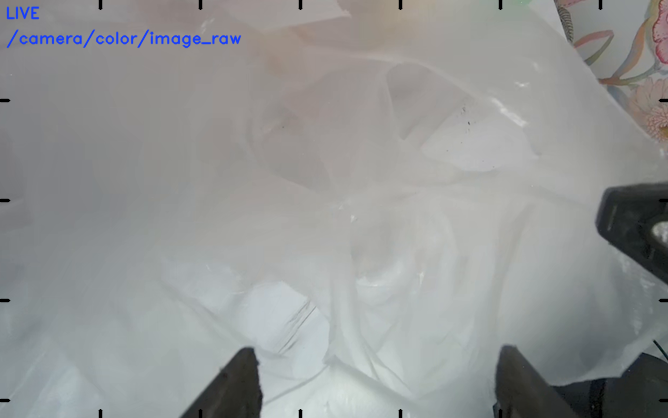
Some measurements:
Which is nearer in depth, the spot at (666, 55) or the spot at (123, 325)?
The spot at (123, 325) is closest.

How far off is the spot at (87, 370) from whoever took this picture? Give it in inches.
Looks like 11.7 inches.

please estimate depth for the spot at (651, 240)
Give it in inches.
About 4.1 inches from the camera.

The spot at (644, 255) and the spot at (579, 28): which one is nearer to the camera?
That's the spot at (644, 255).

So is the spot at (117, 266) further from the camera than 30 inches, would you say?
no

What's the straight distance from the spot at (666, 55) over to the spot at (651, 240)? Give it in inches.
Around 23.3 inches, point to point.

